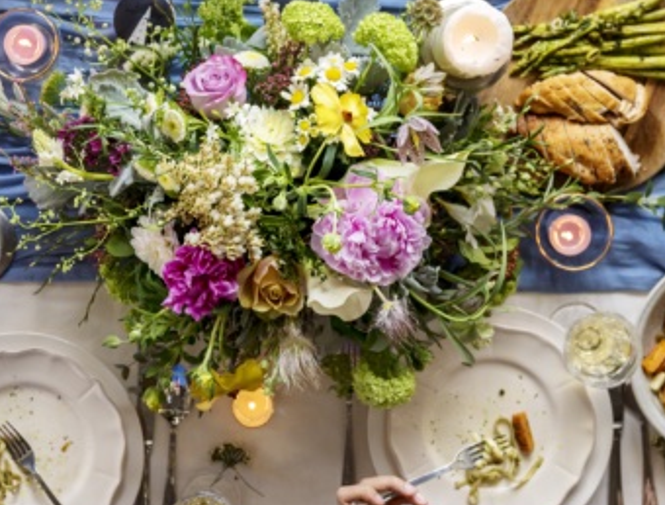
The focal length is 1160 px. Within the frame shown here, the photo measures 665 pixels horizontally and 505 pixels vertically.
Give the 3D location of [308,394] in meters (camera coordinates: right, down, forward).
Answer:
(-0.04, 0.22, 1.88)

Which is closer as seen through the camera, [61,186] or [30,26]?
[61,186]

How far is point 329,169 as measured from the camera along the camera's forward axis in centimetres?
143

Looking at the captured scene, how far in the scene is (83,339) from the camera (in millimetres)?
1853

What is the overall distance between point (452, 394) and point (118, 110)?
29.3 inches

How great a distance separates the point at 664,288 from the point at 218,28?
821 mm

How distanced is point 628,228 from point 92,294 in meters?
0.86

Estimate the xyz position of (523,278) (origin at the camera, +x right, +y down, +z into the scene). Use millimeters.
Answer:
(306, 40, 1887)

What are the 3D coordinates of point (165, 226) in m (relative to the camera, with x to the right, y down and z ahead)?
(-0.20, -0.03, 1.40)

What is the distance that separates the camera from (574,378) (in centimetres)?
186

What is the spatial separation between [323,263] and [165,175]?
0.22 meters

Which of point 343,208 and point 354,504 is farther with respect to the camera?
point 354,504

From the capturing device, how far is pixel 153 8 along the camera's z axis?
67.5 inches

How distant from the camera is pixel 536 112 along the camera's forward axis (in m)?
1.78

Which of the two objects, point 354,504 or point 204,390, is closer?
point 204,390

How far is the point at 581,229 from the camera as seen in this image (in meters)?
1.84

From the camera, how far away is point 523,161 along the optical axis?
1.75 m

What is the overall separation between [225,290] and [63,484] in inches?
24.9

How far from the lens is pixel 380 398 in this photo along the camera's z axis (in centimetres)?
158

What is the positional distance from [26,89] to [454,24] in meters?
0.72

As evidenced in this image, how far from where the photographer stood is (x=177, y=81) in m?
1.77
